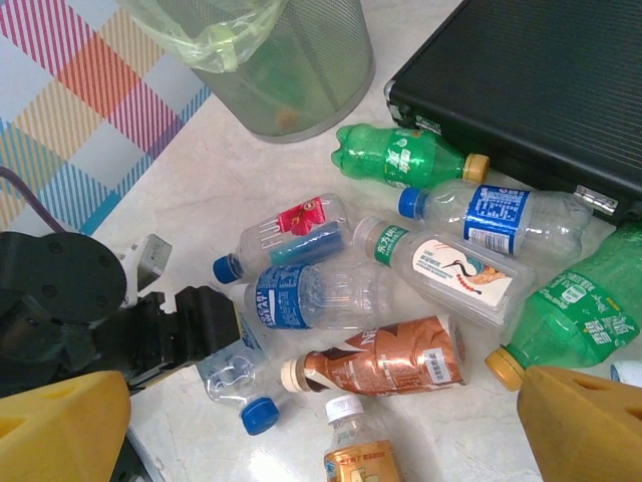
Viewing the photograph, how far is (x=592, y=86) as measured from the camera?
332 millimetres

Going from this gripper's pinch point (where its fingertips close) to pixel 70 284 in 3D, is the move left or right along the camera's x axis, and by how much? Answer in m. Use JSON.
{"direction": "left", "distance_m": 0.135}

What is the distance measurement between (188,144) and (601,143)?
543 mm

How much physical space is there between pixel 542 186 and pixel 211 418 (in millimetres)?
396

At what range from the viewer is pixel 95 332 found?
0.268 m

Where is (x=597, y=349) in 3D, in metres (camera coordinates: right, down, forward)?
(0.195, 0.075, 0.270)

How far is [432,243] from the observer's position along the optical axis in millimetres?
333

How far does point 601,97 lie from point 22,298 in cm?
43.2

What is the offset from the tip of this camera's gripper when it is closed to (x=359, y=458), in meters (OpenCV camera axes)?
(0.030, 0.124, 0.196)

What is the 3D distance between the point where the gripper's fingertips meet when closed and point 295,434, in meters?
0.311

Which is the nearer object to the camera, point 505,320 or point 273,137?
point 505,320

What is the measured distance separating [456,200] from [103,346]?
30.2 cm

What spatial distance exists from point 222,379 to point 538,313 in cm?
27.3

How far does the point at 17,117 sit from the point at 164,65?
9.00 inches

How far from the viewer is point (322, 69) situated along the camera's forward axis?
446mm

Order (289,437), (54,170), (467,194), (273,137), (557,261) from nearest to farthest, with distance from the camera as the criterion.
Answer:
(557,261) < (467,194) < (289,437) < (273,137) < (54,170)

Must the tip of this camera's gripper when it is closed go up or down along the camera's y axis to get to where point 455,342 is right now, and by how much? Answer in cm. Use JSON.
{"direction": "down", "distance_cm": 4.0}

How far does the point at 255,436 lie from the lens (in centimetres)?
38.2

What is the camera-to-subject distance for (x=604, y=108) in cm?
31.9

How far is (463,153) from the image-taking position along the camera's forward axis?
1.317 feet

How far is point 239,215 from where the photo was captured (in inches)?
20.36

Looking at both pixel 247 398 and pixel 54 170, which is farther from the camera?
pixel 54 170

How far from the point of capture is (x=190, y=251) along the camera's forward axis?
525 mm

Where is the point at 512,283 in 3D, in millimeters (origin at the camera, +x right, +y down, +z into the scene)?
(146, 31, 292)

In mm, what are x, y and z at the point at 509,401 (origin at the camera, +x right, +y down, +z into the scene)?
(154, 127, 313)

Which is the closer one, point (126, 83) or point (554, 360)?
point (554, 360)

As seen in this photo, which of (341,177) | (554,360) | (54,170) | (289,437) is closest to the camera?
(554,360)
